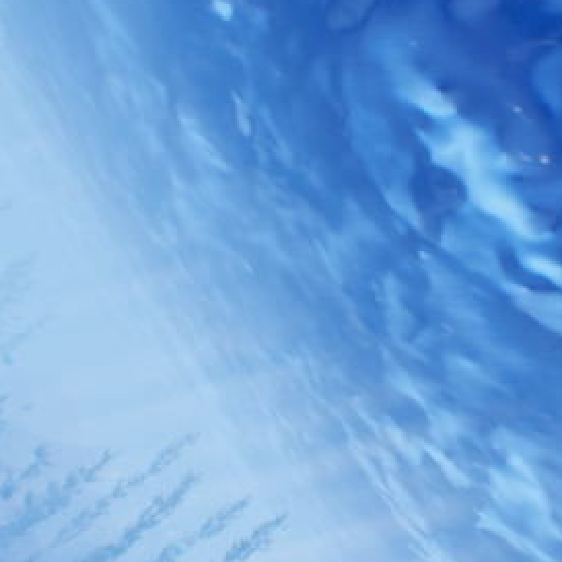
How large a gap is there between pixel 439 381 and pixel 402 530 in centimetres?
1283

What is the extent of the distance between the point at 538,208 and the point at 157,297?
3319cm

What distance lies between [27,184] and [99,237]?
20.3 metres

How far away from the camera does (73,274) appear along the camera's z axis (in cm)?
8008

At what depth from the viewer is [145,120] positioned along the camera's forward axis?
22.2m

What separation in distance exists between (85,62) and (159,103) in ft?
18.2

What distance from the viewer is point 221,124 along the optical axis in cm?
1716

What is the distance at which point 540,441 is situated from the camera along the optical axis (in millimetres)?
12777

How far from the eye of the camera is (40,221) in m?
73.5

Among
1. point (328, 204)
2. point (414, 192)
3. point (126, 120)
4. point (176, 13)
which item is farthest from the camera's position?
point (126, 120)

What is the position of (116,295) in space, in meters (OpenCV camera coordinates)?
(-13.76, 1.48, 57.09)

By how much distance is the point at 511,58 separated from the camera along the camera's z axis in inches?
326

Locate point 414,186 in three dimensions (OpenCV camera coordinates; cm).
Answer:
(238, -161, 1156)

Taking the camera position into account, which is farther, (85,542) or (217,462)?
(217,462)

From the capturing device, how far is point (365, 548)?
33.5 meters

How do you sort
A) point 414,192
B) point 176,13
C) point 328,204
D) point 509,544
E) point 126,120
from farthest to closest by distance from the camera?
point 126,120
point 509,544
point 176,13
point 328,204
point 414,192

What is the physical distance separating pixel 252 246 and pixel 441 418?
8001 mm

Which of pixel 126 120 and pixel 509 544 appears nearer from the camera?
pixel 509 544

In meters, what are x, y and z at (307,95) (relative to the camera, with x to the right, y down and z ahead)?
(0.56, -3.47, 12.87)

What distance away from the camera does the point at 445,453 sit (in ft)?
56.5

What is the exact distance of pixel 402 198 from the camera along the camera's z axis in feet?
39.7

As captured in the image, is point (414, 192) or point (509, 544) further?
point (509, 544)

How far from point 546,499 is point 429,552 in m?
11.6
